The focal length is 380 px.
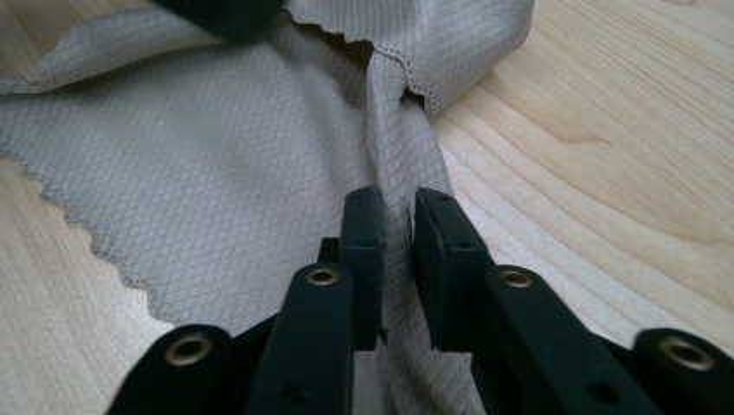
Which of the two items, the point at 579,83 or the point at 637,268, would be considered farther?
the point at 579,83

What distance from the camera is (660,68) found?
0.505 feet

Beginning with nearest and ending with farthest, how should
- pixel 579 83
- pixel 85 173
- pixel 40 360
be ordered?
pixel 40 360 → pixel 85 173 → pixel 579 83

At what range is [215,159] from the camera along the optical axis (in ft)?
0.390

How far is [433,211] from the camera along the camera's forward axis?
8.4cm

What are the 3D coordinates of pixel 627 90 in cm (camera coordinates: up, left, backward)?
(4.6, -10.4, -14.9)

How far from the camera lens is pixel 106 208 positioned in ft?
0.402

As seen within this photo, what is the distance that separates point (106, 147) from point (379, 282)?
117mm

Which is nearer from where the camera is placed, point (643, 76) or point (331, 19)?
point (331, 19)

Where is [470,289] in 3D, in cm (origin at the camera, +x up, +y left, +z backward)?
(-1.6, -2.0, -7.1)

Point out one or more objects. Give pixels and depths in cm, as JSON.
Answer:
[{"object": "cloth", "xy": [215, 173], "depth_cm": 11.6}]

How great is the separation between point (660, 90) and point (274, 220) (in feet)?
0.518

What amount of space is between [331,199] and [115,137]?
8.6cm

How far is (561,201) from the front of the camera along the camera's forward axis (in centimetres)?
12.8

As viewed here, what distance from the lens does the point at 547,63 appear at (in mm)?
153

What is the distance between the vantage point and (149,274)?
0.376ft

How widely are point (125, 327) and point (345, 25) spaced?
109 mm

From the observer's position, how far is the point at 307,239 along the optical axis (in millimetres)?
106
